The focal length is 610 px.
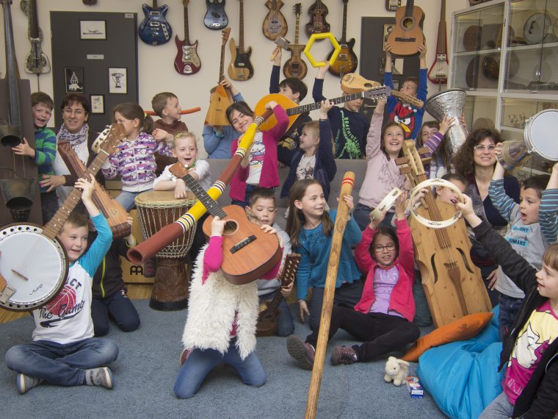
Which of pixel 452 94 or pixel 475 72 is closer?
pixel 452 94

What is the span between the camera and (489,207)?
12.7 feet

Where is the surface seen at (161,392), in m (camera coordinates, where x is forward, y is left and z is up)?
(3.02, 0.58, -0.91)

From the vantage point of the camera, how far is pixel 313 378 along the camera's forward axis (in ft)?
8.29

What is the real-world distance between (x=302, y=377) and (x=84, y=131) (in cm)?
268

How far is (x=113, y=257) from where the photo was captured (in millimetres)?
4079

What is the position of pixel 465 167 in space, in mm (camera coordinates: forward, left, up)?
(3965, -1227, 272)

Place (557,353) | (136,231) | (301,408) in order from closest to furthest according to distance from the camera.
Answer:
(557,353) → (301,408) → (136,231)

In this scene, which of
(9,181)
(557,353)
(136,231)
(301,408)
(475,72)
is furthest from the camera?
(475,72)

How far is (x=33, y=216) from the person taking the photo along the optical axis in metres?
3.96

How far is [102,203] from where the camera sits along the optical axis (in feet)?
12.7

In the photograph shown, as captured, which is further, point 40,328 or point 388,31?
point 388,31

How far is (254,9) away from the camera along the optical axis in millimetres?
7413

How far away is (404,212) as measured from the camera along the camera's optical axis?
369 cm

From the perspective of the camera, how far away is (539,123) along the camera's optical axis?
2.95 meters

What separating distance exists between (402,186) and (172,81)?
405 centimetres

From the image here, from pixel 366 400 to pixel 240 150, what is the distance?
1438 millimetres

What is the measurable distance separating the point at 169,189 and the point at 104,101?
363cm

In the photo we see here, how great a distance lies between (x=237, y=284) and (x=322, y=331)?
0.51 m

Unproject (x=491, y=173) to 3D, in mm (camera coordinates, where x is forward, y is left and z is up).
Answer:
(3957, -1394, 233)

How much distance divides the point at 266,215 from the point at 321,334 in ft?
4.06

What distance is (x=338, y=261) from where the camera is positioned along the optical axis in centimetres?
273

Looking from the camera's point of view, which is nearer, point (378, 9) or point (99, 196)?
point (99, 196)
